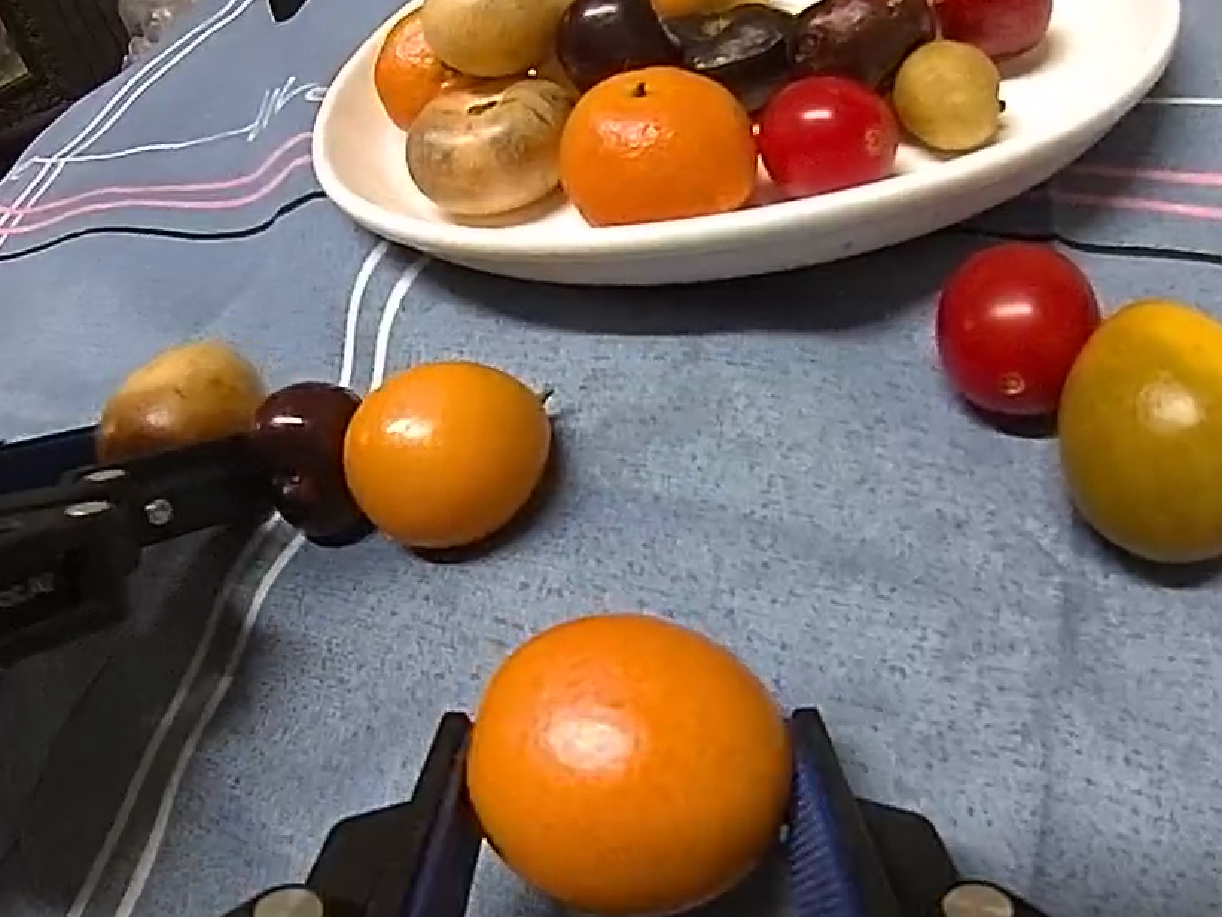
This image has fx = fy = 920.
- Which object has the greater depth, the orange tangerine at (x=630, y=762) or the white oval plate at (x=724, y=256)?
- the white oval plate
- Depth reading at the dark plum at (x=307, y=450)?
- approximately 17.3 cm
- Tell me which of the red fruit at (x=1014, y=329) and the round brown fruit at (x=180, y=398) sits nearer to the lens.
- the red fruit
